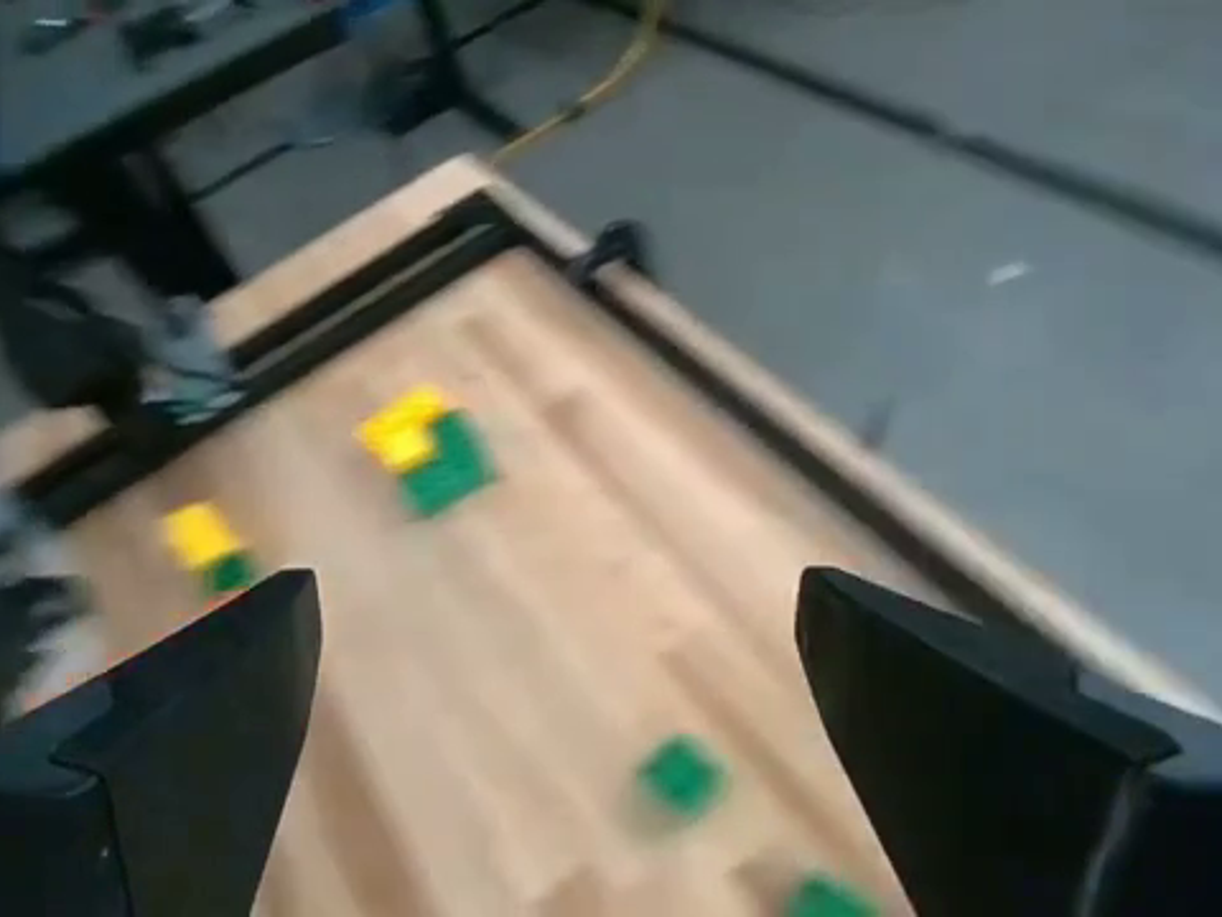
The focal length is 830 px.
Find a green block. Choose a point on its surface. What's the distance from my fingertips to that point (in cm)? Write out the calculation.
Where the fingertips would meet: at (570, 599), depth ~ 10.9 cm
Green block: at (681, 775), depth ~ 42.1 cm
Forward = object depth - fingertip depth = 42.1 - 10.9 = 31.2 cm
Right of the fingertips ~ 8.7 cm
Down from the fingertips ~ 14.3 cm
Straight-line distance = sqrt(forward**2 + right**2 + down**2) = sqrt(31.2**2 + 8.7**2 + 14.3**2) = 35.4 cm
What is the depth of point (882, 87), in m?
2.120
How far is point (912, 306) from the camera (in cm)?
166.4
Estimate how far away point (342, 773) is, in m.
0.497
